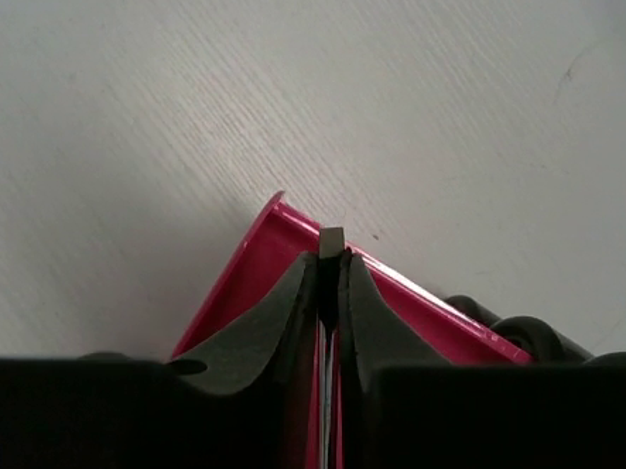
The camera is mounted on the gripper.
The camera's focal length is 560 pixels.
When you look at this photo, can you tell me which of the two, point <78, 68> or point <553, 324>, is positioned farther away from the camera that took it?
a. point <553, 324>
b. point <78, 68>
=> a
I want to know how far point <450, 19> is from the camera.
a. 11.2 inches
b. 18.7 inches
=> a
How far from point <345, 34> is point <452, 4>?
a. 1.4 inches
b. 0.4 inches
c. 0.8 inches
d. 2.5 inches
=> d
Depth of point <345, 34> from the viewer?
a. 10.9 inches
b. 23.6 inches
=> a
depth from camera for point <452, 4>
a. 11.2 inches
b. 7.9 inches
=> a
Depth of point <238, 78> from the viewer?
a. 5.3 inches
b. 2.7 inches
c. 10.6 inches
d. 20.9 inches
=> c
